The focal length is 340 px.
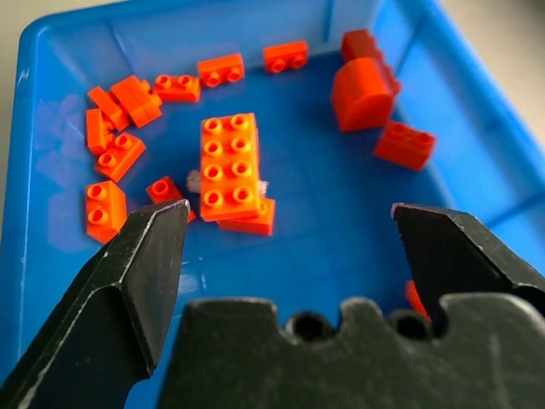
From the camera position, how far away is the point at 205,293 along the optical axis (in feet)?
0.576

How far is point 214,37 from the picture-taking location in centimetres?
22.2

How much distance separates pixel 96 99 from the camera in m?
0.217

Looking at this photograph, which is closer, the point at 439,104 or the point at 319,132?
the point at 439,104

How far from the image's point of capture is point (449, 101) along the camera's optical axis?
179mm

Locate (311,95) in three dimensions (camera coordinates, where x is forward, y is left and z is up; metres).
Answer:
(0.233, -0.029, 0.075)

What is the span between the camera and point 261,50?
9.36 inches

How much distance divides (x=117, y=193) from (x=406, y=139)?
16.9 centimetres

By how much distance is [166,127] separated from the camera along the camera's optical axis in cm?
22.6

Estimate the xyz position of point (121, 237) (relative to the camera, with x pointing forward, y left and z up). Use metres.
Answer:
(0.070, 0.031, -0.007)

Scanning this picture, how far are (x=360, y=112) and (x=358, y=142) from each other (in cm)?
2.0

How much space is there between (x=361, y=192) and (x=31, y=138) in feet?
0.569

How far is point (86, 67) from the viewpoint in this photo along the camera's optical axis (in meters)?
0.216

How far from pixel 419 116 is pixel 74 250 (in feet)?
0.673

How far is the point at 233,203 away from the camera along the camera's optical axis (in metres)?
0.167

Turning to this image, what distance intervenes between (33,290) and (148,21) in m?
0.163

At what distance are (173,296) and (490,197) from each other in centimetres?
15.9

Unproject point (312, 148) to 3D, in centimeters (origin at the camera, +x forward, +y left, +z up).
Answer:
(21.3, -2.8, 3.5)

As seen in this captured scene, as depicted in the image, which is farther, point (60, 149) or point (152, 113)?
point (152, 113)

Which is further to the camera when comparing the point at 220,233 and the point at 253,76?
the point at 253,76

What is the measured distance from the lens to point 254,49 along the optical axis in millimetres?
236
